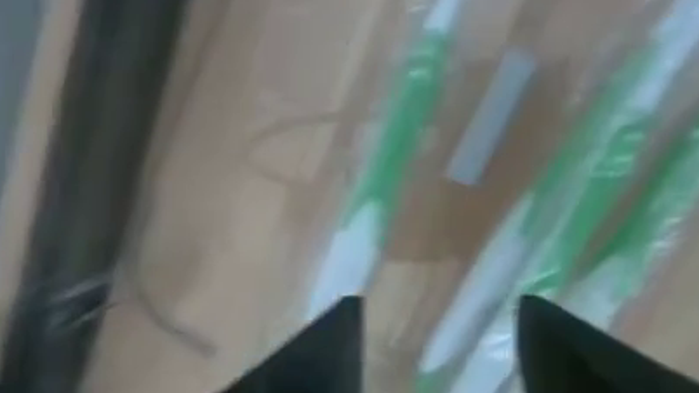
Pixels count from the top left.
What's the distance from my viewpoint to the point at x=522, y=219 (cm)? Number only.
15.4

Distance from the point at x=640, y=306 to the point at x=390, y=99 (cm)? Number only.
9.8

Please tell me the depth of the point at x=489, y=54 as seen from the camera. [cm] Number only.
16.0

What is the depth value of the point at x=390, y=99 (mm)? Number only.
165

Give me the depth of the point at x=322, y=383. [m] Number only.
0.068

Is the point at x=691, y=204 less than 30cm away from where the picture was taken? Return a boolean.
True

